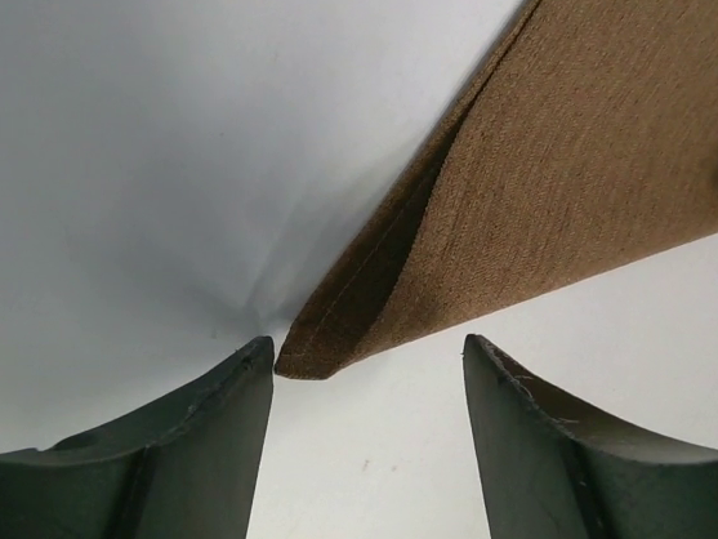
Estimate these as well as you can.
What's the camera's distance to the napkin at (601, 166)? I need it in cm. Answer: 20.3 cm.
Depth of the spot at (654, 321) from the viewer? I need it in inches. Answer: 10.5 in.
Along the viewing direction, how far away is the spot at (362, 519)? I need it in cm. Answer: 20.5 cm.
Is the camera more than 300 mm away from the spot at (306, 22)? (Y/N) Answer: N.
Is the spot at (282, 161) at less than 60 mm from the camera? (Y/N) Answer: N.
